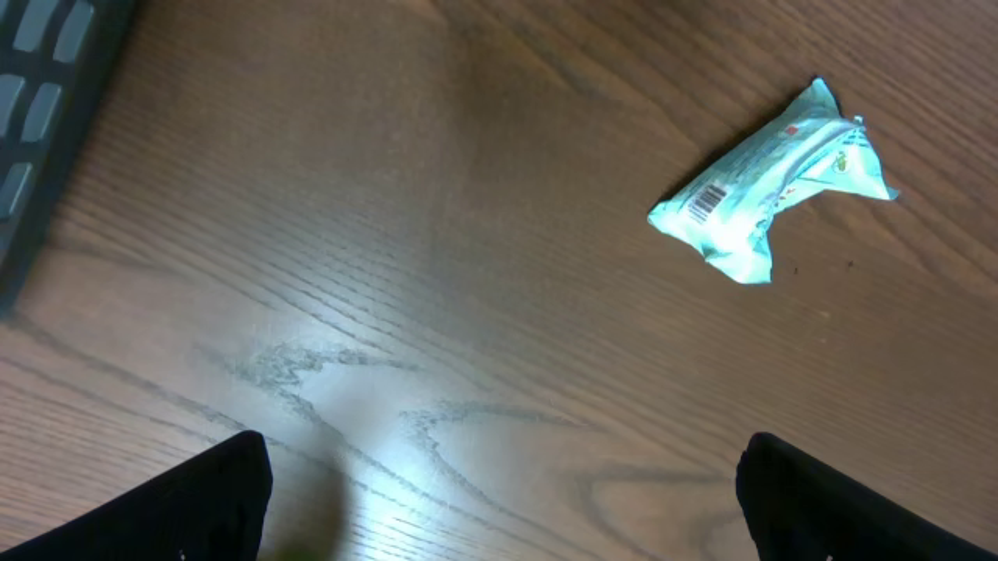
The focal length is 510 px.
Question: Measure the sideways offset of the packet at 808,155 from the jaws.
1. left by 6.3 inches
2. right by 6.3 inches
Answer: 2

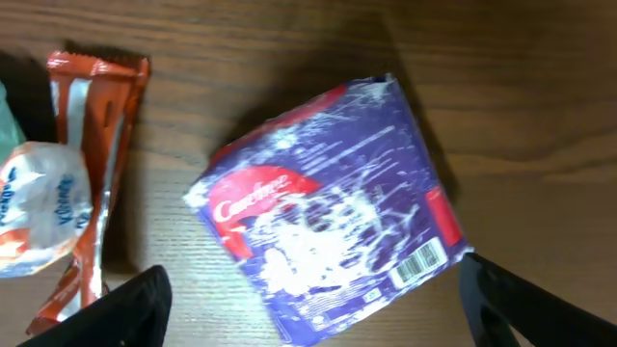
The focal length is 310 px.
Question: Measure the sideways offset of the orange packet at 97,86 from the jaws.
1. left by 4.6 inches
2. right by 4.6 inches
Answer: 1

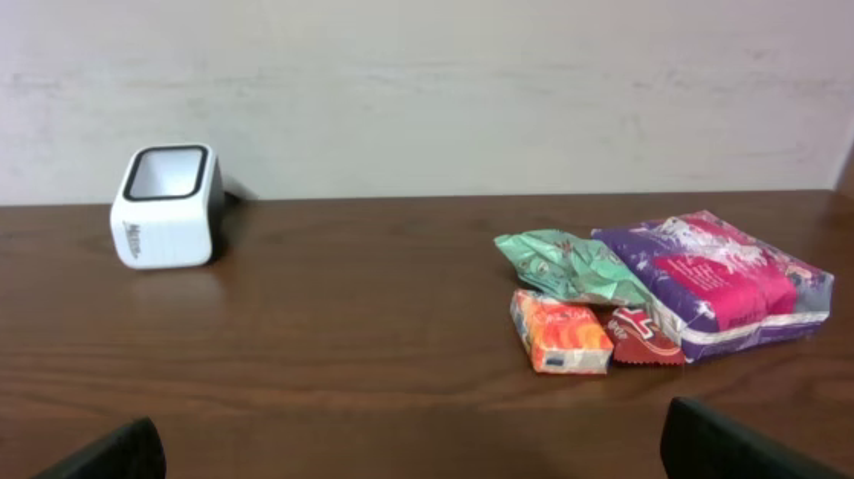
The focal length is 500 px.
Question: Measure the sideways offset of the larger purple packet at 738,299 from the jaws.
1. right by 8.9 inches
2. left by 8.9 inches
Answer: 1

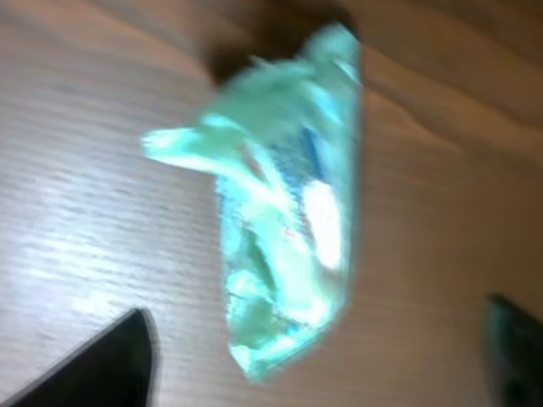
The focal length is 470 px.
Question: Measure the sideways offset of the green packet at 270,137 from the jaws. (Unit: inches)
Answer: Left by 0.4 inches

